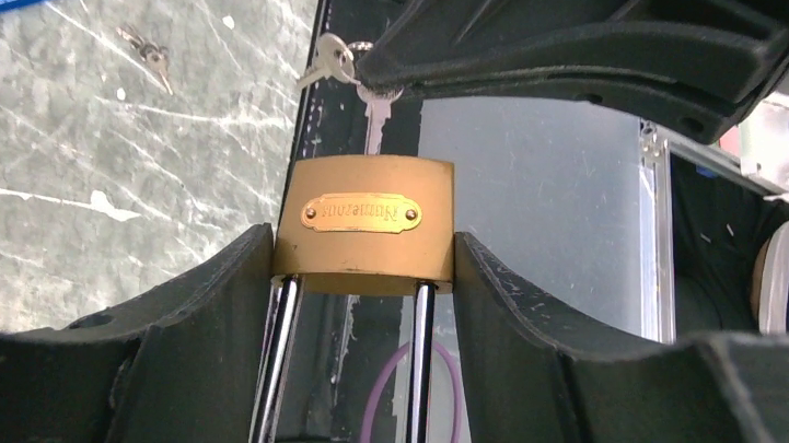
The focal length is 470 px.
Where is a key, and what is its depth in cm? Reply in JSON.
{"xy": [332, 62], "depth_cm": 17.9}
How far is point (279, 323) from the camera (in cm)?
12.9
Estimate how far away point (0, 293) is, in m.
0.29
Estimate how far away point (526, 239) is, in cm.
53.4
